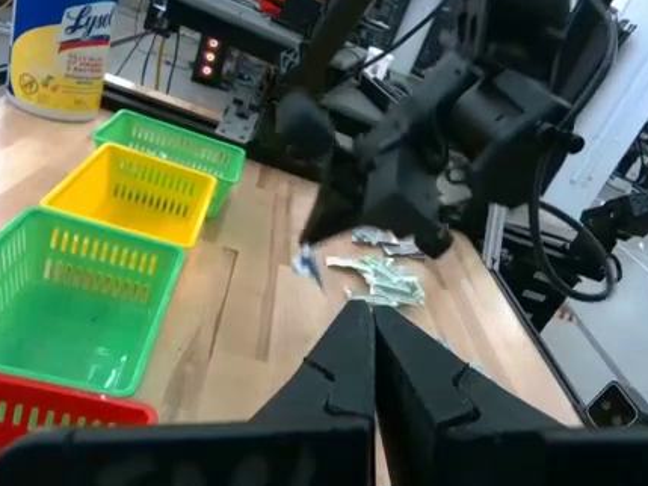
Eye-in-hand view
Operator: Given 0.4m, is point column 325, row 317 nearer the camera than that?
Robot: No.
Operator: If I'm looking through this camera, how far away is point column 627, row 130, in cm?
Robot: Approximately 358.5cm.
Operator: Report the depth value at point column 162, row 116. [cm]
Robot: Approximately 73.4cm.
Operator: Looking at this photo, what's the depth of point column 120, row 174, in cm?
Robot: Approximately 48.9cm.
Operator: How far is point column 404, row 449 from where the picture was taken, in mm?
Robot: Approximately 77mm.
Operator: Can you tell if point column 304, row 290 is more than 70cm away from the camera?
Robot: No.
